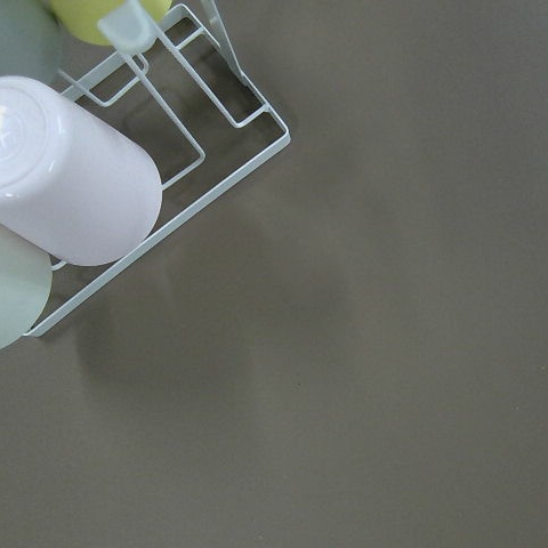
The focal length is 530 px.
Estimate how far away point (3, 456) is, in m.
0.356
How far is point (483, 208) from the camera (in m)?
0.359
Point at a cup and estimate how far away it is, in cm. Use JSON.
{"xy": [49, 170], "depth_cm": 21.2}
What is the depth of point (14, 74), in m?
0.288
